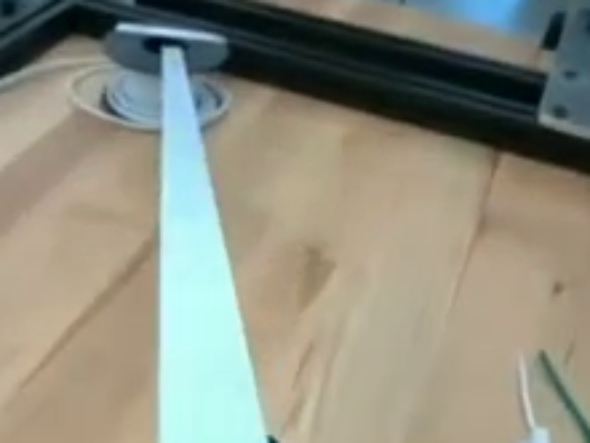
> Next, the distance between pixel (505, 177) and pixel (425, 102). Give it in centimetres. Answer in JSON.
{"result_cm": 6.2}
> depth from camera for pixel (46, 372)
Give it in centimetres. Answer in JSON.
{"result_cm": 30.5}
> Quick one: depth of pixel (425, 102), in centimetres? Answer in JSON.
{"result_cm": 49.9}
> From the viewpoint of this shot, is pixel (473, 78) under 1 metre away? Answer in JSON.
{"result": true}
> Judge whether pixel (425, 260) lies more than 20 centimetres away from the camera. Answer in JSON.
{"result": true}
